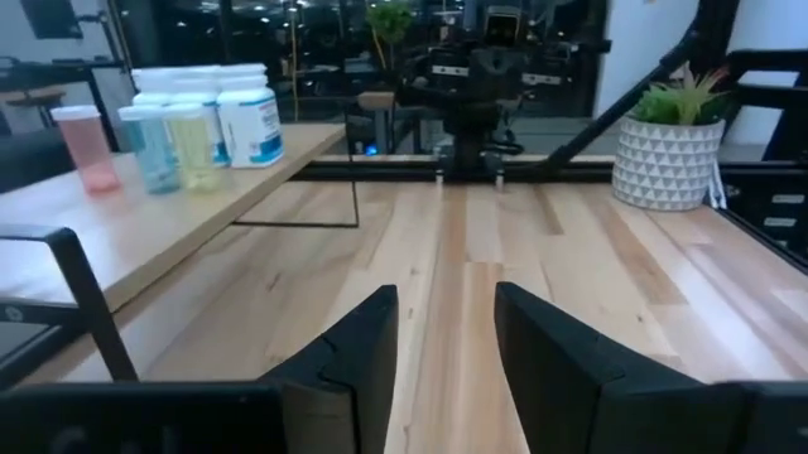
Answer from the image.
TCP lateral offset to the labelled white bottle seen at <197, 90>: Left: 0.189 metres.
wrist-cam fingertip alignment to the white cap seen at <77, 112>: Left: 0.247 metres and up: 0.037 metres.
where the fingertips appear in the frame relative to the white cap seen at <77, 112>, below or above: Below.
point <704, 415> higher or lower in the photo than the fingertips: Lower.
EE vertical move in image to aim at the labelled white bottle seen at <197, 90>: Up.
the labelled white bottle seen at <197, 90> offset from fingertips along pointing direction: 0.265 metres.
